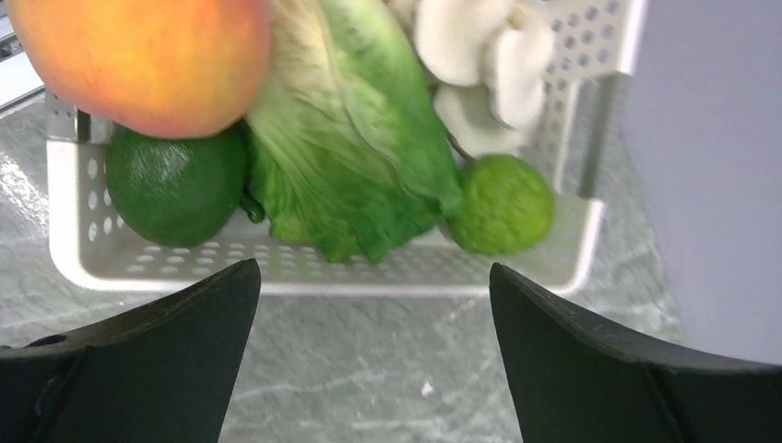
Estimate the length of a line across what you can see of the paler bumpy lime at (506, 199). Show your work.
Actual size ≈ 6.7 cm
Endpoints: (487, 255), (521, 160)
Size in the image = √((521 − 487)² + (255 − 160)²) = 101 px
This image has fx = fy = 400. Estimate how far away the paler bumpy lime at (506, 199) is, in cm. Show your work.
Distance = focal length × actual size / size in the image = 400 × 6.7 / 101 = 26.5 cm
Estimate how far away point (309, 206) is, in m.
0.217
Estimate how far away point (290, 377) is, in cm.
30.3
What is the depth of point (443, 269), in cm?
25.7
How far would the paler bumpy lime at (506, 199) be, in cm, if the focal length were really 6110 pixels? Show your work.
Distance = focal length × actual size / size in the image = 6110 × 6.7 / 101 = 405.3 cm
